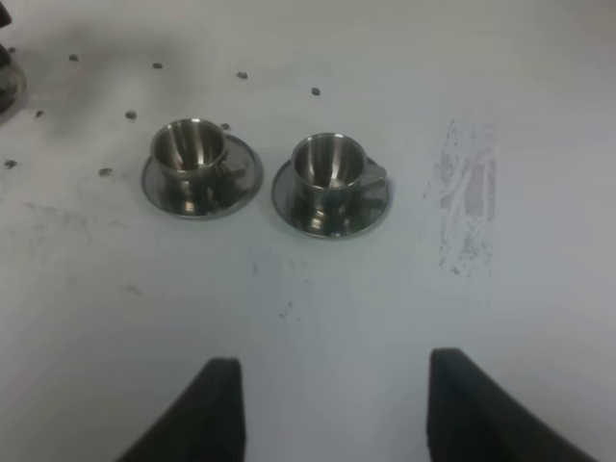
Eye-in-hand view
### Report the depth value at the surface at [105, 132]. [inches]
About 20.1in.

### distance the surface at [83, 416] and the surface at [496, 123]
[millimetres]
approx 488mm

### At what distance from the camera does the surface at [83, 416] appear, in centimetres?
I'd estimate 9.9cm.

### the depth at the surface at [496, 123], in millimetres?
Maybe 521mm.

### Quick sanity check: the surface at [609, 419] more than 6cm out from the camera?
Yes

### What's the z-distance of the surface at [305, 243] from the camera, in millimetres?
Roughly 439mm from the viewpoint.

